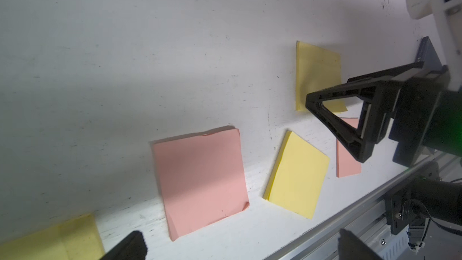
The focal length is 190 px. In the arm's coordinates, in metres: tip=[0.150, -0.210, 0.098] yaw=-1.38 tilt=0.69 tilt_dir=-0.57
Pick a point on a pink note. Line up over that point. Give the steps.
Pink note: pixel (201, 181)
Where the gripper would land: (198, 194)
Offset right in the image ≈ 0.002 m
Offset up in the image ≈ 0.011 m
Image right, in the arm's axes = (cos(yaw), sin(yaw)) = (cos(-1.38), sin(-1.38)) = (0.190, -0.982)
Image up, in the arm's axes = (-sin(yaw), cos(yaw)) = (0.982, 0.190)
Move = offset right × image right + offset up × image up = 0.002 × (0.190, -0.982) + 0.011 × (0.982, 0.190) = (0.011, 0.000) m
Goal = tip + move = (0.150, -0.210) + (0.011, 0.000) = (0.161, -0.210) m
Length of the move = √(0.011² + 0.000²) = 0.011 m
Lined up before the move (within 0.02 m)? 0.011 < 0.02, so yes
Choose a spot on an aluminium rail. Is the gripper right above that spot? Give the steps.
Aluminium rail: pixel (315, 245)
Where the gripper would land: (198, 194)
Offset right in the image ≈ 0.153 m
Offset up in the image ≈ -0.085 m
Image right, in the arm's axes = (cos(yaw), sin(yaw)) = (cos(-1.38), sin(-1.38)) = (0.190, -0.982)
Image up, in the arm's axes = (-sin(yaw), cos(yaw)) = (0.982, 0.190)
Move = offset right × image right + offset up × image up = 0.153 × (0.190, -0.982) + (-0.085) × (0.982, 0.190) = (-0.054, -0.166) m
Goal = tip + move = (0.150, -0.210) + (-0.054, -0.166) = (0.096, -0.376) m
Length of the move = √((-0.054)² + (-0.166)²) = 0.175 m
Lined up (within 0.02 m)? 0.175 ≥ 0.02, so no
